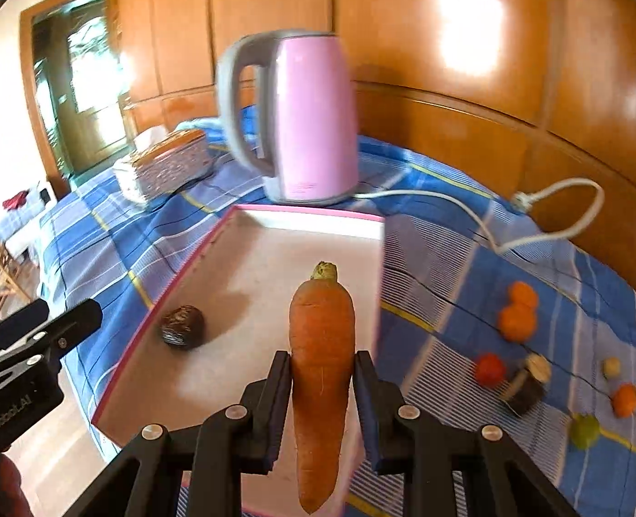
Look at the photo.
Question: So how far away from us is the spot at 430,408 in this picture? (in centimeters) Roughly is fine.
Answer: Maybe 18 cm.

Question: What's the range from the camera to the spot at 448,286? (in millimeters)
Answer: It's 275 mm away.

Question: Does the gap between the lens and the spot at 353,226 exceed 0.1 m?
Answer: Yes

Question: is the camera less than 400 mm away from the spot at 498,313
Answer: Yes

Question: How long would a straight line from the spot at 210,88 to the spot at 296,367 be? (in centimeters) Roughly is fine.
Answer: Approximately 83 cm.

